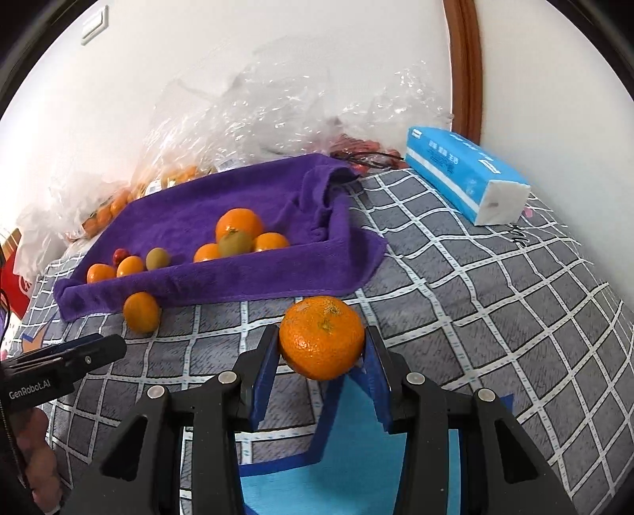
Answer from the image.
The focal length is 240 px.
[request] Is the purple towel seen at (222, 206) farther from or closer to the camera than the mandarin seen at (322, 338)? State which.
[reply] farther
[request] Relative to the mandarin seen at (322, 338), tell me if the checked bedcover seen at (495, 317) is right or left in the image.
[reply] right
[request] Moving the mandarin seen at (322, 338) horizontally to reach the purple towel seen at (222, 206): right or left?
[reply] left
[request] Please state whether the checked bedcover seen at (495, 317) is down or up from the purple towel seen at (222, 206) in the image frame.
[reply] down
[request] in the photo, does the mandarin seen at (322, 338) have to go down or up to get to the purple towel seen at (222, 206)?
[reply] up
